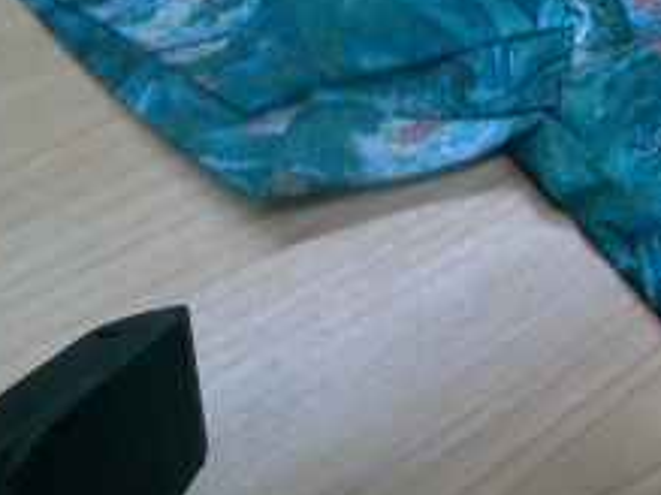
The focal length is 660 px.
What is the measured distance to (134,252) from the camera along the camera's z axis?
15.3 centimetres

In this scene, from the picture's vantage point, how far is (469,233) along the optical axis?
14.3 centimetres

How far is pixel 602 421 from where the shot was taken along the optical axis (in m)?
0.118

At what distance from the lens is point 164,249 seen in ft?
0.500

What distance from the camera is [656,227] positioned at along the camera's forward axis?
13.0 centimetres

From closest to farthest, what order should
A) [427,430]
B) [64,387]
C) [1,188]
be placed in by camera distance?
[64,387] → [427,430] → [1,188]

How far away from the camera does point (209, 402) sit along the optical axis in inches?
5.23

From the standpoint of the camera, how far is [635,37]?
0.514 ft

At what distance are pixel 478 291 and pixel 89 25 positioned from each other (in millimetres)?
126

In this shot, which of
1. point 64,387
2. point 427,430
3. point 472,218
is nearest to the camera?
point 64,387

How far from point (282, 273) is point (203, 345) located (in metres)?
0.022

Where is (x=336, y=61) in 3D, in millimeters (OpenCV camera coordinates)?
(2, -44, 162)

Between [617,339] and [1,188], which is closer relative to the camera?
[617,339]

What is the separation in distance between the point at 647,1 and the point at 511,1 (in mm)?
39

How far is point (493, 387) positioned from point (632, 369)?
0.028m

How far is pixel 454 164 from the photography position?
0.502ft

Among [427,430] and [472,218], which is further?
[472,218]

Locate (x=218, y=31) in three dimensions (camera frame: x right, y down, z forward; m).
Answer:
(-0.027, -0.055, 0.181)

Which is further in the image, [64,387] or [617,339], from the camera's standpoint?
[617,339]

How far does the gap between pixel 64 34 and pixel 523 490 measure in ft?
0.529

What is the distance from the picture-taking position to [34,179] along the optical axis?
0.550ft

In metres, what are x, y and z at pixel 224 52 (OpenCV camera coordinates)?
(-0.025, -0.048, 0.175)

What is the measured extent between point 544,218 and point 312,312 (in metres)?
0.055
